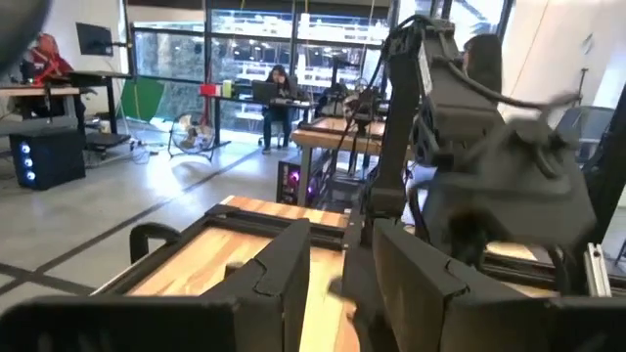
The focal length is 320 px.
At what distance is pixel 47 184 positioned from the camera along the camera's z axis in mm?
2733

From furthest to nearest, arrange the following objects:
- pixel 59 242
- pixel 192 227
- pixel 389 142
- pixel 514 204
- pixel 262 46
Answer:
pixel 262 46 → pixel 59 242 → pixel 192 227 → pixel 389 142 → pixel 514 204

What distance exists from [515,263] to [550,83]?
3650 millimetres

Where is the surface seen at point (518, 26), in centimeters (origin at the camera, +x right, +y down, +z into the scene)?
(217.5, -162.4, 334.3)

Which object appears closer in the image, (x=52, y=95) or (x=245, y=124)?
(x=52, y=95)

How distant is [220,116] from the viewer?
4.42 meters

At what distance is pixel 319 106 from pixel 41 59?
2.74 meters

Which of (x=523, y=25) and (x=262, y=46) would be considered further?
(x=262, y=46)

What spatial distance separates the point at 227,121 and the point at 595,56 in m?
4.31

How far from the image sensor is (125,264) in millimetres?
1855

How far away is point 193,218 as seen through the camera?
8.153 feet

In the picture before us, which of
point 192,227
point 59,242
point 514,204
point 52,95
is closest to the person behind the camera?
point 514,204

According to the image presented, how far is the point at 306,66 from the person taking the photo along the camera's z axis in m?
4.17

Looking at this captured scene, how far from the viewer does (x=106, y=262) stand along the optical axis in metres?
1.85

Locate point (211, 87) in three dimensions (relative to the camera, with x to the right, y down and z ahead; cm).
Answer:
(-129.8, -115.1, 397.2)

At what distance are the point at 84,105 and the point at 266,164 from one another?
219.9 centimetres

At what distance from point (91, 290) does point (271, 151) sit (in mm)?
3043

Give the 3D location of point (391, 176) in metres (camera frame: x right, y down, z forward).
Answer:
(0.140, -0.005, 0.577)

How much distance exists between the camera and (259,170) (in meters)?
3.77

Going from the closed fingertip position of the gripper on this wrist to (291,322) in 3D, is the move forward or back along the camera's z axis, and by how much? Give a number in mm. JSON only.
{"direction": "back", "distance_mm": 40}

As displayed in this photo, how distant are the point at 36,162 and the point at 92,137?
96.5 cm

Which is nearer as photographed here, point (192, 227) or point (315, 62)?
point (192, 227)

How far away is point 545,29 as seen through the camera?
10.740 ft

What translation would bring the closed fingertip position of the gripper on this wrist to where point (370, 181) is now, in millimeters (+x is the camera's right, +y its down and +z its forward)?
(96, -14, 504)

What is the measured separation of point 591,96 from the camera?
3294mm

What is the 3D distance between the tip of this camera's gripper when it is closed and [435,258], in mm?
39

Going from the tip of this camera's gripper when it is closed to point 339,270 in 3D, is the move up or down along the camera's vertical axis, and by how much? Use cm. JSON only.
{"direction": "down", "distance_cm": 15.1}
